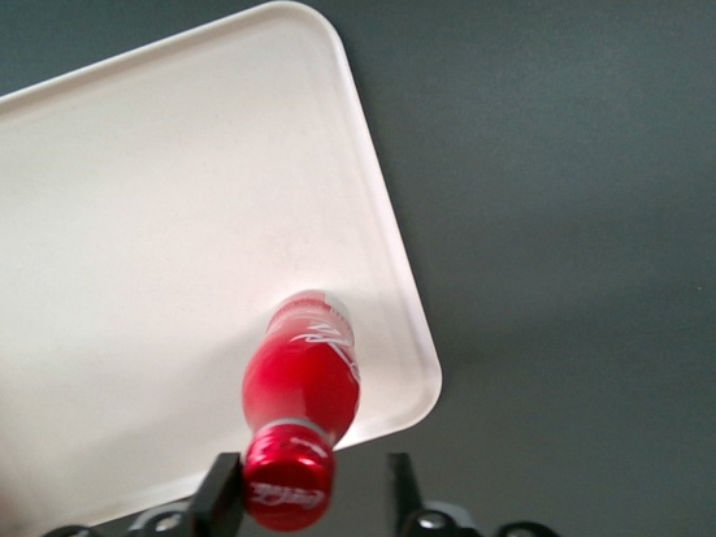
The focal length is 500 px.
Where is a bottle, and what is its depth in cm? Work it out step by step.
Location: (302, 379)
Edges: (244, 411), (356, 411)
Apparent size = 356 - 244 = 112 px
Physical size ≈ 4.0 cm
Depth = focal length * physical size / apparent size = 500 * 4.0 / 112 = 17.9 cm
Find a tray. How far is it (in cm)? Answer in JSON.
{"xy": [111, 226], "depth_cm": 28.6}
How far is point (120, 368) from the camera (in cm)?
30.1
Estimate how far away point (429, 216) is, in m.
0.292
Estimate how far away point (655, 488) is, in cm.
33.3
